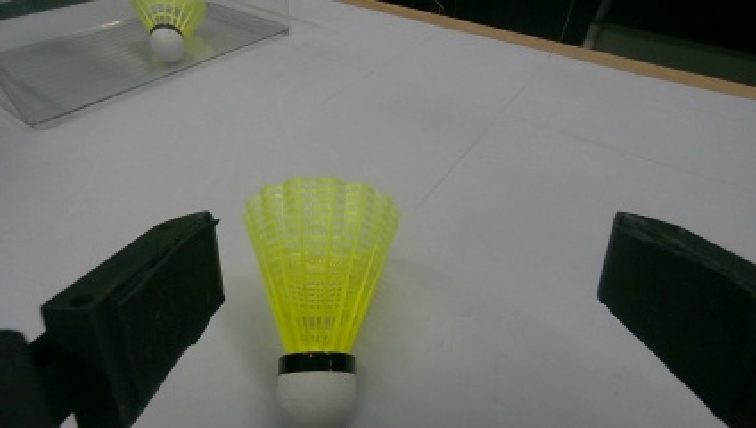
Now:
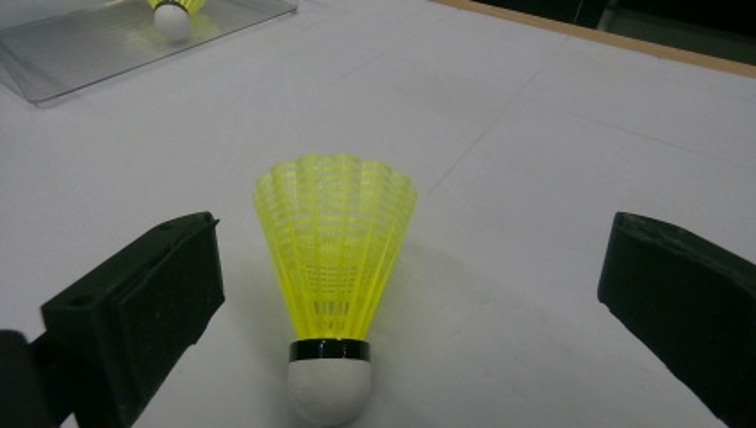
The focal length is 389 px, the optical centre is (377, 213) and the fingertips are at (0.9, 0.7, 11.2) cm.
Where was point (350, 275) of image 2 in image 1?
[336, 291]
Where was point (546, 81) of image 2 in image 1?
[530, 98]
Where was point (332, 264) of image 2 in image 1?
[319, 280]
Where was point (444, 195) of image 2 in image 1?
[430, 211]
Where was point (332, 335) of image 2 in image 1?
[319, 349]
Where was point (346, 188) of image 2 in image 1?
[331, 208]
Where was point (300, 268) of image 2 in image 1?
[288, 285]
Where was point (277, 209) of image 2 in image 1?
[266, 229]
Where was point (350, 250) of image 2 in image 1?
[335, 267]
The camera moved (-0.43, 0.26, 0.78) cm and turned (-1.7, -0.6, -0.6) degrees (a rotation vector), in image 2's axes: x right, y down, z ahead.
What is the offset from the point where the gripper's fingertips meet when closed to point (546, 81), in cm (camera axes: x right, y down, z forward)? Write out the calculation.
Match in image 1: (530, 98)
Lens distortion: small
Without the rotation = (530, 98) rotated by (1.7, 0.6, 0.6) degrees = (537, 86)
Parallax in x = 537 - 546 = -9 px, too small to triangulate
Depth by eye ≈ 30.5 cm
Right of the camera ≈ 13.4 cm
Down from the camera ≈ -10.5 cm
Offset = (right, down, depth) - fingertips = (13.4, -10.5, 30.5) - (0.9, 0.7, 11.2) = (12.5, -11.2, 19.3) cm
Between the fingers? no
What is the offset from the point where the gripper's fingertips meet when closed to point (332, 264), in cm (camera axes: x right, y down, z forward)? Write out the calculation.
Match in image 1: (319, 280)
Lens distortion: small
Without the rotation = (319, 280) rotated by (1.7, 0.6, 0.6) degrees = (323, 267)
Parallax in x = 323 - 332 = -9 px, too small to triangulate
Depth by eye ≈ 12.4 cm
Right of the camera = (x - centre x) × depth / focal length = (332 - 377) × 12.4 / 389 = -1.4 cm
Down from the camera = (y - centre y) × depth / focal length = (264 - 213) × 12.4 / 389 = 1.6 cm
Offset = (right, down, depth) - fingertips = (-1.4, 1.6, 12.4) - (0.9, 0.7, 11.2) = (-2.3, 0.9, 1.2) cm
Between the fingers? maybe
